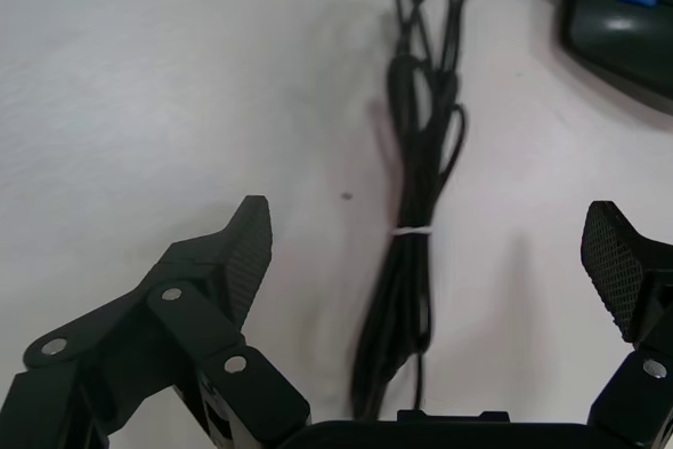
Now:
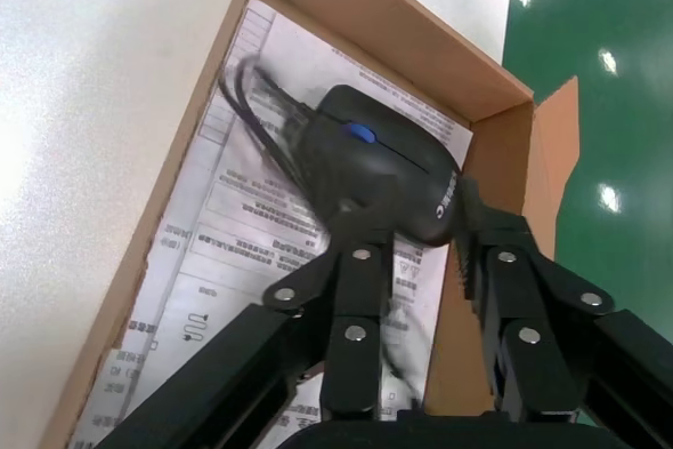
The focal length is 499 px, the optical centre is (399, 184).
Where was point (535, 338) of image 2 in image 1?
on the gripper
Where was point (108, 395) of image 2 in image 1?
out of view
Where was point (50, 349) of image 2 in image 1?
out of view
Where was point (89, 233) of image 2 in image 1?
out of view
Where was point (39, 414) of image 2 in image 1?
out of view
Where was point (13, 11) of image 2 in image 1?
out of view
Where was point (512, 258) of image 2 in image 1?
on the gripper
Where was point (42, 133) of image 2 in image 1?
out of view
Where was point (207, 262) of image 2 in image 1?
out of view
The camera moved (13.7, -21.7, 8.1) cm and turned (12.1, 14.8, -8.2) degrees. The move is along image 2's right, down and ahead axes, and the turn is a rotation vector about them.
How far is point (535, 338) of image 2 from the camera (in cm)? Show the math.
In image 1: it moves with the camera, so can't triangulate
Depth ≈ 8.8 cm
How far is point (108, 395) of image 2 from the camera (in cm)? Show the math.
In image 1: out of view, so can't triangulate
Depth ≈ 19.0 cm
